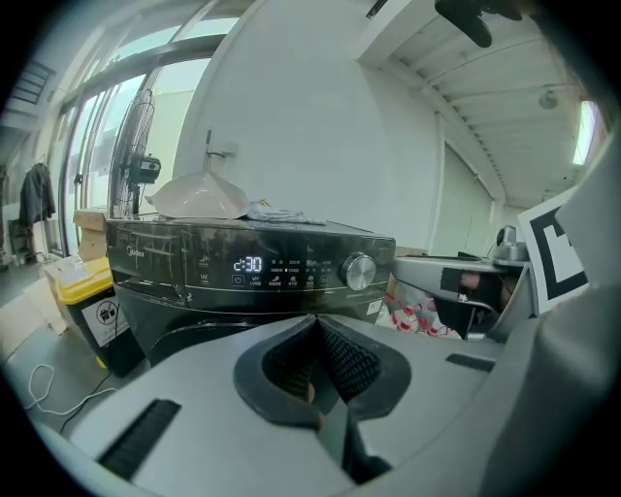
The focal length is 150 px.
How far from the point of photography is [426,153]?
113.4 centimetres

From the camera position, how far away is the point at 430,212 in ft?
4.36

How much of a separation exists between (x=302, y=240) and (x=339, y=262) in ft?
0.24

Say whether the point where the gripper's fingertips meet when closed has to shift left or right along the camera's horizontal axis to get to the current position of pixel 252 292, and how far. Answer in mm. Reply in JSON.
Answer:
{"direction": "left", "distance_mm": 97}

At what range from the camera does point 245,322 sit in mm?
200

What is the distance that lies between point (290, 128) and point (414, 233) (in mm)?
1428

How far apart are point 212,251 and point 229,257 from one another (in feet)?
0.08

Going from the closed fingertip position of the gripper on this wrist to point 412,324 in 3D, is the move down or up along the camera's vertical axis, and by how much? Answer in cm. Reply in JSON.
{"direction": "down", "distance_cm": 38.9}

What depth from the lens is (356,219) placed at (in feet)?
3.51

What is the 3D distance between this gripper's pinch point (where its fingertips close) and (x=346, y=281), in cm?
13.6

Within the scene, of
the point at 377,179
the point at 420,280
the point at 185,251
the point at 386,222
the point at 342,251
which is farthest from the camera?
the point at 386,222

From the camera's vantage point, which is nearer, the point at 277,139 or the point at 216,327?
the point at 216,327

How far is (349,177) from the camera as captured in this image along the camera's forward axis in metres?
0.97

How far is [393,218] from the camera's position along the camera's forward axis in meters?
1.18

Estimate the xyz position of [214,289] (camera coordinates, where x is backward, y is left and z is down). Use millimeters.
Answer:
(-186, 143, 63)

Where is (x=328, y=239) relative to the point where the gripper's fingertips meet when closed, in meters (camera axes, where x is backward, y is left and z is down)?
(-0.113, -0.016, -0.065)

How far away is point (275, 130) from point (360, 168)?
63.7cm

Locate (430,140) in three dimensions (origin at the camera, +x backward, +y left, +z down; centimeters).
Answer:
(-111.6, -126.4, -114.9)

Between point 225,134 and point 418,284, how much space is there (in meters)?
1.09

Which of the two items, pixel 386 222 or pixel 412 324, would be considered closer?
pixel 412 324

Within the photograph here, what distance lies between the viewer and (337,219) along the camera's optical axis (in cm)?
102.3

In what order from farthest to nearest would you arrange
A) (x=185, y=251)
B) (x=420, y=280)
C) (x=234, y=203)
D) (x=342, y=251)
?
1. (x=234, y=203)
2. (x=342, y=251)
3. (x=185, y=251)
4. (x=420, y=280)

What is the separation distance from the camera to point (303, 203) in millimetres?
923

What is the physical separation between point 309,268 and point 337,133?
1047 millimetres

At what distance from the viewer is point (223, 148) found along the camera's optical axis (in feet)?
2.26

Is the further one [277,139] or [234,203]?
[277,139]

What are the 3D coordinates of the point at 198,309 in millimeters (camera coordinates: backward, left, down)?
(-185, 179, 98)
